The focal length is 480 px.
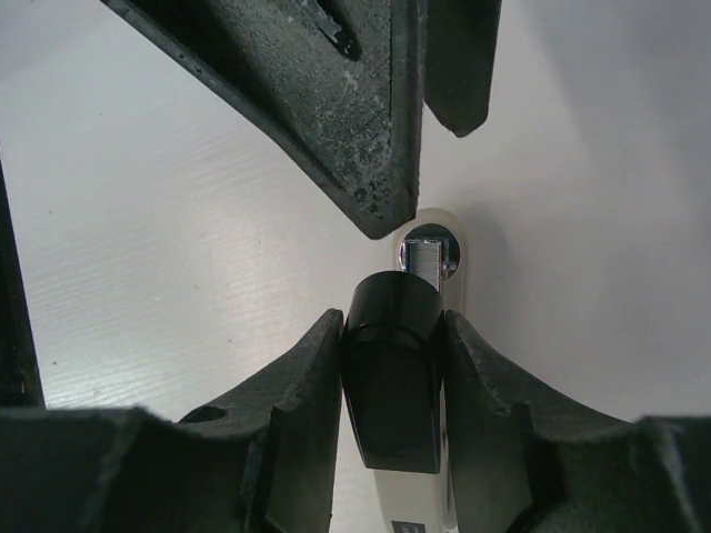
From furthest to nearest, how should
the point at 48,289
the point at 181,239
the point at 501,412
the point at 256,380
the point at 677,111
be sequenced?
1. the point at 48,289
2. the point at 181,239
3. the point at 677,111
4. the point at 256,380
5. the point at 501,412

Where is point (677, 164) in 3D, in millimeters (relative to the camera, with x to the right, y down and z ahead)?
(149, -47, 207)

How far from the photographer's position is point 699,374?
0.199 metres

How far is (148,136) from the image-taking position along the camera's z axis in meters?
0.301

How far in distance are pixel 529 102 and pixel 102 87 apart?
26.1 cm

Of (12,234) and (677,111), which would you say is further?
(12,234)

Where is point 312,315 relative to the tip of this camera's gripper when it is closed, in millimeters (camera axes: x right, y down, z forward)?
(-34, 9, 111)

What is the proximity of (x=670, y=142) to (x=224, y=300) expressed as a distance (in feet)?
0.797

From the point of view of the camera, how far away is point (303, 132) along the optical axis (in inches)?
3.68

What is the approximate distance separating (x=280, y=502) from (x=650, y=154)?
0.738ft

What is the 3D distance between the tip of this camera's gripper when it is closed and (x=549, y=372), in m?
0.112

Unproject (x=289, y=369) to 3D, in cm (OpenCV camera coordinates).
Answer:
(-1.3, 2.1, 9.8)

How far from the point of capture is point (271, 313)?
10.53 inches

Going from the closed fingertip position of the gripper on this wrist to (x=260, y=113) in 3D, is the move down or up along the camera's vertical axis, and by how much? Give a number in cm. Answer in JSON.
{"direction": "up", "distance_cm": 4.6}

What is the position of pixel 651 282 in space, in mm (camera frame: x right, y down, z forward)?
(137, 7, 208)

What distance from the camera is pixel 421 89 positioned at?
0.084 meters

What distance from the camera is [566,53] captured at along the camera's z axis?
0.227m

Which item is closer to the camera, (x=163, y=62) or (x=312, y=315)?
(x=312, y=315)

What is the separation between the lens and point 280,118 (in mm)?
93

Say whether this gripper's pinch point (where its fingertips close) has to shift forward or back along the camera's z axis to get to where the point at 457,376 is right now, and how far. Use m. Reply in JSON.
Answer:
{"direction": "back", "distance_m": 0.040}

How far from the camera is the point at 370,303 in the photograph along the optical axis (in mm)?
128

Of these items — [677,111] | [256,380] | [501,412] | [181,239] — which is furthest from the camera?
[181,239]

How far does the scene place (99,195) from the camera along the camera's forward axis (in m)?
0.310

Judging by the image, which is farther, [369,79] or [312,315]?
[312,315]

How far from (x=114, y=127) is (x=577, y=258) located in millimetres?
282

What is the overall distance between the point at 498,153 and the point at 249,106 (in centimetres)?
17.1

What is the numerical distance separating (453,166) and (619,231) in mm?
86
